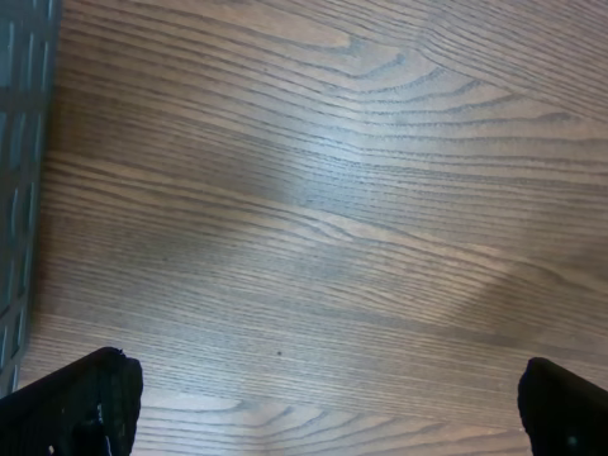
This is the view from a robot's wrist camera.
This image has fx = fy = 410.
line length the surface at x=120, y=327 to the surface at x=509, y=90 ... 33.5 centimeters
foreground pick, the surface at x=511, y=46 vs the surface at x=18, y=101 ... The surface at x=18, y=101
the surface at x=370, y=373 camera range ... 34.0 centimeters
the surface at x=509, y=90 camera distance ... 30.0 centimeters
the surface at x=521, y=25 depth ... 29.0 centimeters
